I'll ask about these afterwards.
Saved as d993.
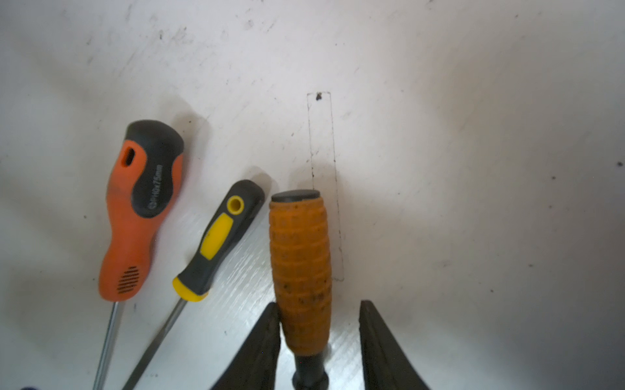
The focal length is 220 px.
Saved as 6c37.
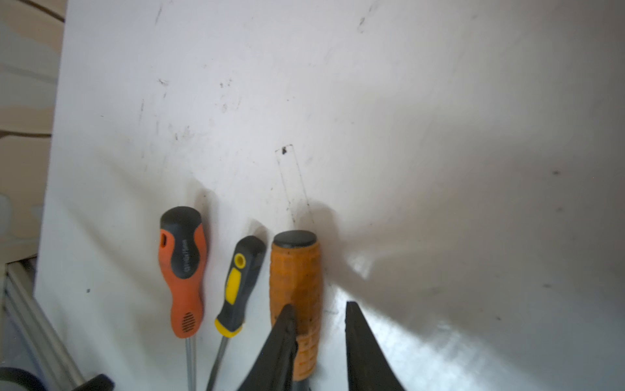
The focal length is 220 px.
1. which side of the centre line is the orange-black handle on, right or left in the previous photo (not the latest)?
left
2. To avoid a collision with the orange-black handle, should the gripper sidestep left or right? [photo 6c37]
right
